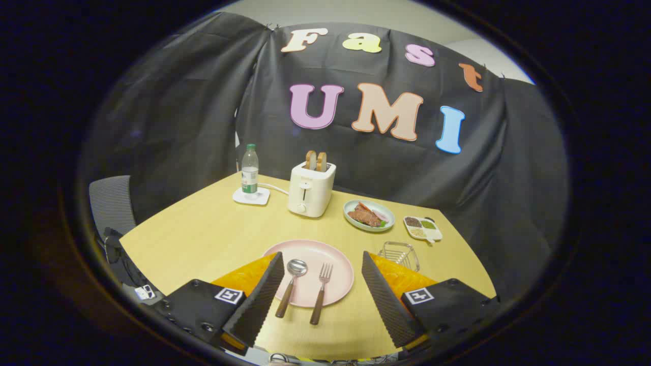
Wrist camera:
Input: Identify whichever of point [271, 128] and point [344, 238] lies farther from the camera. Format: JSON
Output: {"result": "point [271, 128]"}
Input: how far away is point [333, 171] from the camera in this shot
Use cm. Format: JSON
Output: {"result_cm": 57.7}
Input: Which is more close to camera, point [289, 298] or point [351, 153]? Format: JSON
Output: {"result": "point [289, 298]"}
